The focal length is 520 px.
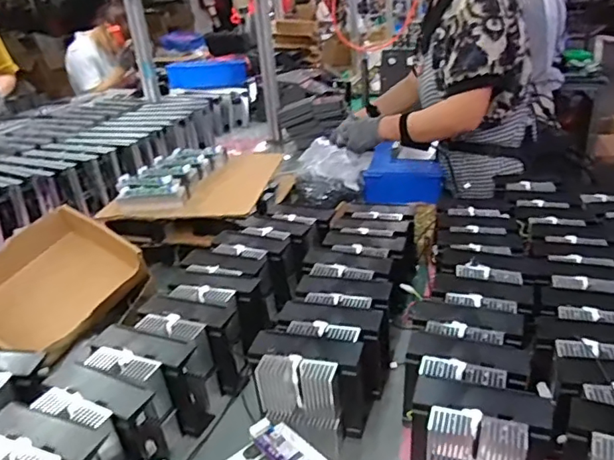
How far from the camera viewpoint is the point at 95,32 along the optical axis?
263.6cm

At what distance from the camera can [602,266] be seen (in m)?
0.72

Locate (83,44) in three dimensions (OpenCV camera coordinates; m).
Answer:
(-1.057, -0.882, 2.647)

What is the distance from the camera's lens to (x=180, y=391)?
641mm

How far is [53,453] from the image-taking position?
0.51m

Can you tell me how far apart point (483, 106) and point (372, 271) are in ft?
1.76

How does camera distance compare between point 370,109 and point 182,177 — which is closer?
point 182,177

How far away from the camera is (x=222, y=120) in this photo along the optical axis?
2.04 m

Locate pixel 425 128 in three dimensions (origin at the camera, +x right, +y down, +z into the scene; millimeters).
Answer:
(260, -220, 1130)

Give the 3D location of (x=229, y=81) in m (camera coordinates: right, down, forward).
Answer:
(-0.301, -0.586, 2.140)

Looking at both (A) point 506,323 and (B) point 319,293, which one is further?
(B) point 319,293

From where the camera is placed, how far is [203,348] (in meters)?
0.68

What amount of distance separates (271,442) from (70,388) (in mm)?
231

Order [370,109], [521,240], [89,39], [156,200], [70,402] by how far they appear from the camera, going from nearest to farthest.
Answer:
[70,402]
[521,240]
[156,200]
[370,109]
[89,39]

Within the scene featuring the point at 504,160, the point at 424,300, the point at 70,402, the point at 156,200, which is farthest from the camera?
the point at 504,160

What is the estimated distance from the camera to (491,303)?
66.2 centimetres

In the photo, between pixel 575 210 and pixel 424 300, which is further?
pixel 575 210

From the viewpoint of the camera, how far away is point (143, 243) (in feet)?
3.50

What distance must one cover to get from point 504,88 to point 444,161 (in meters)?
0.23

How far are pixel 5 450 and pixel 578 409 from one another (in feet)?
1.81

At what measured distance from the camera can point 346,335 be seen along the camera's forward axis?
0.63 m

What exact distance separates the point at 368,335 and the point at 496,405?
188 millimetres

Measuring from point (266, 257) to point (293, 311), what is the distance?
0.577 feet
